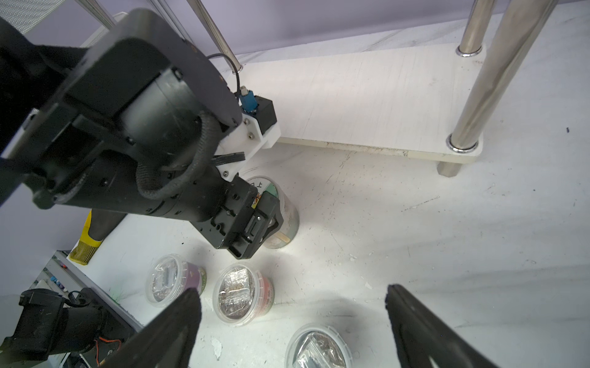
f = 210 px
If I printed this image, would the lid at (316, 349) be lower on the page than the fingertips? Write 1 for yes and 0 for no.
1
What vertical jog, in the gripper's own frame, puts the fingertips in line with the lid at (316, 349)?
down 152 millimetres
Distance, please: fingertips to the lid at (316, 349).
164 millimetres
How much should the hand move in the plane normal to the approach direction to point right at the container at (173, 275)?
left 182 millimetres, then down 175 millimetres
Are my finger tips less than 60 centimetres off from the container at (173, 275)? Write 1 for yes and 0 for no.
1
